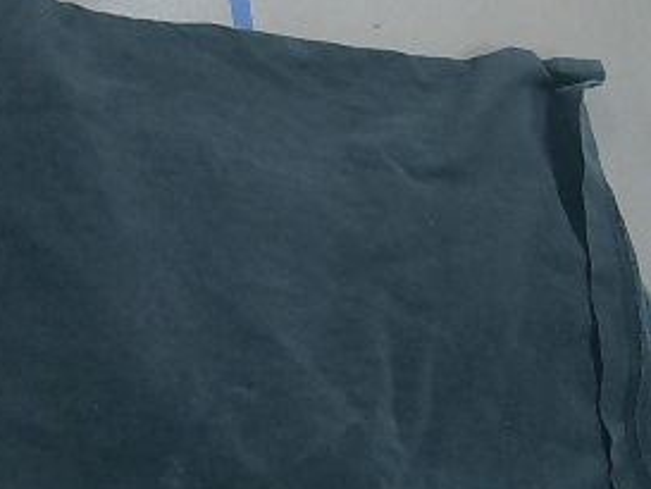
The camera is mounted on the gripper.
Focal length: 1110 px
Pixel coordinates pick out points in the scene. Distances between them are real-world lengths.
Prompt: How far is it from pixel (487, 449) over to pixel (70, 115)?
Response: Somewhere around 8.5 inches.

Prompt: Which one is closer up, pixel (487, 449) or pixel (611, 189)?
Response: That would be pixel (487, 449).

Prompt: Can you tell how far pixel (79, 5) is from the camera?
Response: The depth is 17.7 inches.

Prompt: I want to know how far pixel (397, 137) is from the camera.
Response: 20.2 inches, roughly.

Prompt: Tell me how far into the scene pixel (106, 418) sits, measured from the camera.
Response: 14.7 inches or so.

